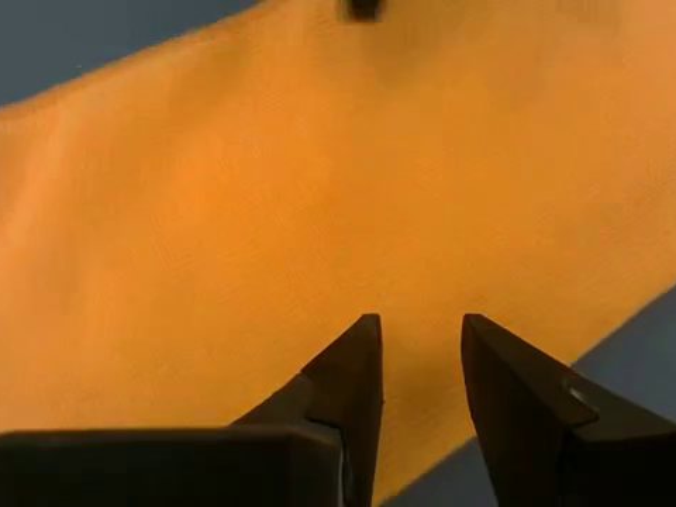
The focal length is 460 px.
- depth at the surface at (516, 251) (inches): 5.2
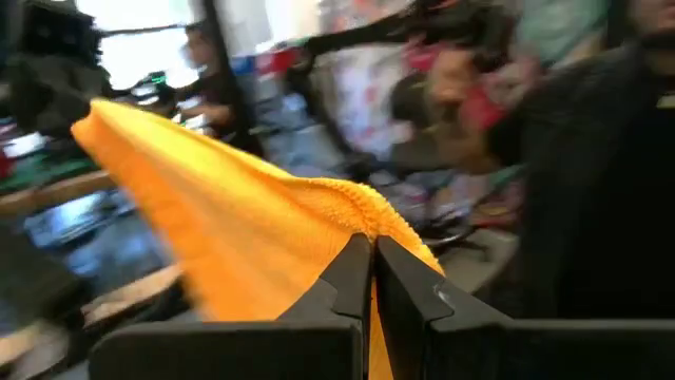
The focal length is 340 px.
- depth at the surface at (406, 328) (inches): 2.7
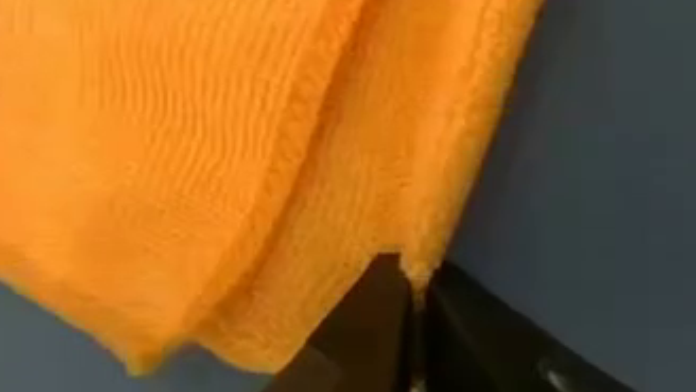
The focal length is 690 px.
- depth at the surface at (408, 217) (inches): 4.4
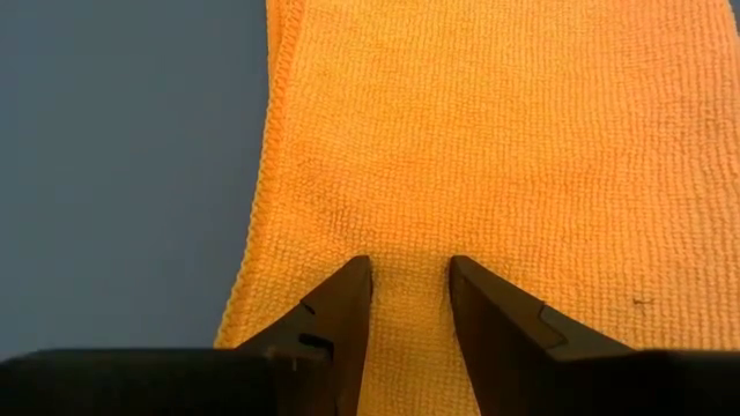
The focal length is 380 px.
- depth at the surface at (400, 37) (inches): 4.9
